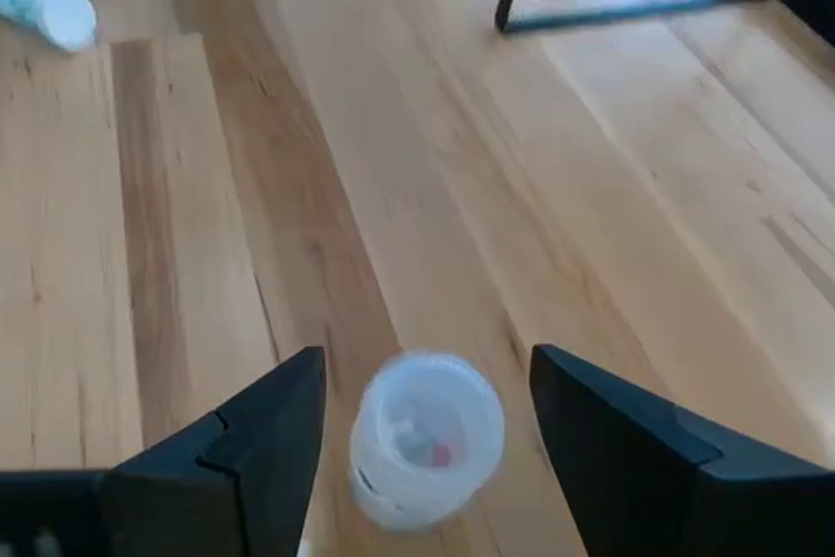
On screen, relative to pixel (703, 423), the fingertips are higher.
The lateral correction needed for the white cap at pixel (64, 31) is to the left.
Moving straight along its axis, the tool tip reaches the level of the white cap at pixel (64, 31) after 166 mm.
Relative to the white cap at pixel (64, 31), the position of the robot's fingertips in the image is lower.
